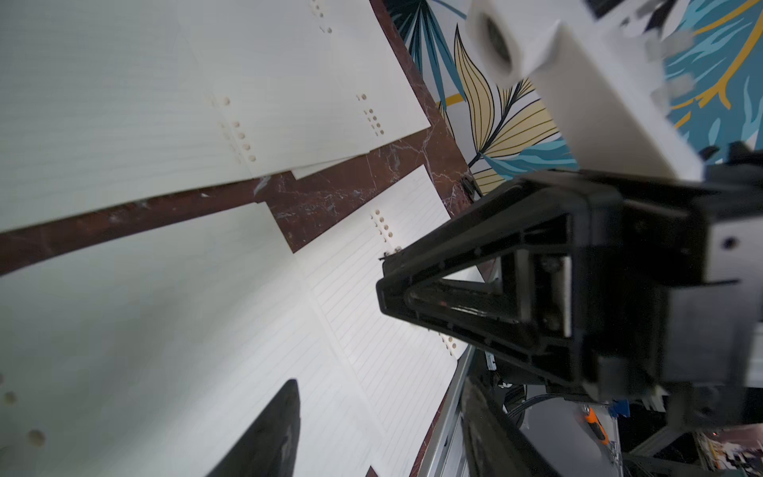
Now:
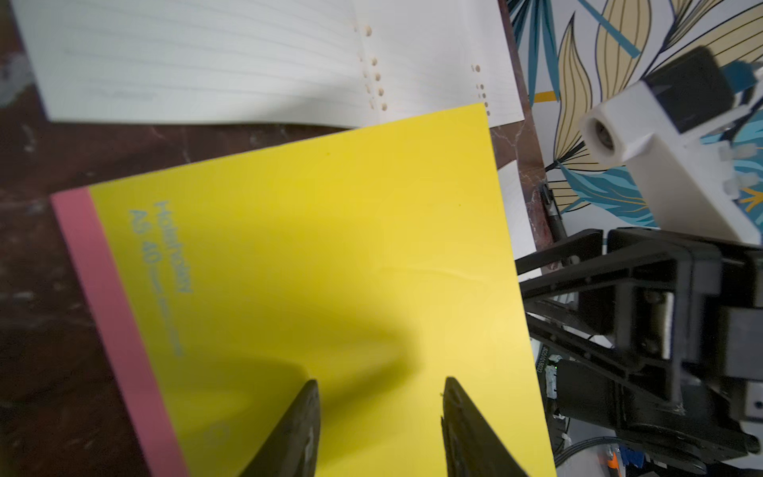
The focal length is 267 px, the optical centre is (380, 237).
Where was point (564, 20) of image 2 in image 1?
[451, 33]
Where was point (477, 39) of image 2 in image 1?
[360, 72]
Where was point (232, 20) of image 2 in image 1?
[80, 133]
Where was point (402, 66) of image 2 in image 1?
[270, 119]
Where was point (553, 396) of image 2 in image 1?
[493, 368]
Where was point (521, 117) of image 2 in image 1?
[427, 124]
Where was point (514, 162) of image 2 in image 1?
[422, 167]
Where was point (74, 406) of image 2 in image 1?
out of view
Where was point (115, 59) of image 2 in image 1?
out of view
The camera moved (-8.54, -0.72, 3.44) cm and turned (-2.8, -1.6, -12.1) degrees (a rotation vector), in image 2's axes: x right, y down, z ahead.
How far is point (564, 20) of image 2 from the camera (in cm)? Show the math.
Match in image 1: (451, 33)
Lens distortion: small, but non-square pixels can throw off triangulation
Depth by eye ≈ 44.5 cm
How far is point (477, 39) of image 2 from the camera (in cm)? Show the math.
Match in image 1: (360, 72)
Lens distortion: small, but non-square pixels can throw off triangulation
Depth by eye ≈ 31.6 cm
